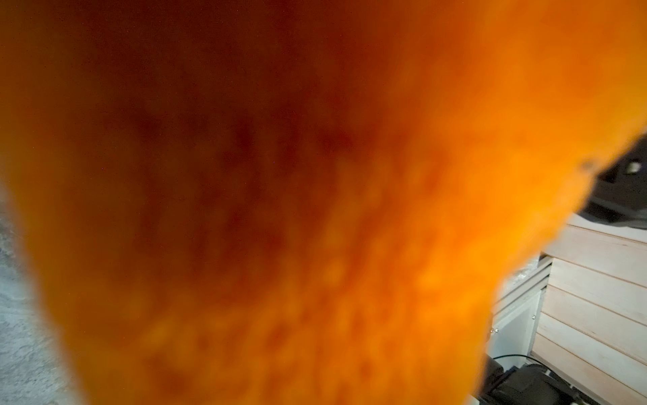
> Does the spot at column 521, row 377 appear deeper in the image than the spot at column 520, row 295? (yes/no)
No.
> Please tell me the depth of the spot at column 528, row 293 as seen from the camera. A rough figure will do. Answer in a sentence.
By my estimate, the spot at column 528, row 293 is 19 inches from the camera.
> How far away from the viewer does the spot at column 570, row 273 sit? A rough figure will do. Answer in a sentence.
The z-distance from the camera to the spot at column 570, row 273 is 19 inches.
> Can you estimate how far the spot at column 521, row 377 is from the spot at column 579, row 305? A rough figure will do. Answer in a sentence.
The distance separating the spot at column 579, row 305 and the spot at column 521, row 377 is roughly 13 inches.
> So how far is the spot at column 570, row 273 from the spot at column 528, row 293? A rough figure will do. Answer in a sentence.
The straight-line distance between the spot at column 570, row 273 and the spot at column 528, row 293 is 4 inches.
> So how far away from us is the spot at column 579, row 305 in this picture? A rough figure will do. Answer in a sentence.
From the lens, the spot at column 579, row 305 is about 19 inches away.
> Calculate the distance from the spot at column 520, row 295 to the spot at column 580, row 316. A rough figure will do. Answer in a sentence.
The estimated distance from the spot at column 580, row 316 to the spot at column 520, row 295 is 6 inches.
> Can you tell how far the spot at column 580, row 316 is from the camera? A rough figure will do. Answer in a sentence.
The estimated depth of the spot at column 580, row 316 from the camera is 19 inches.
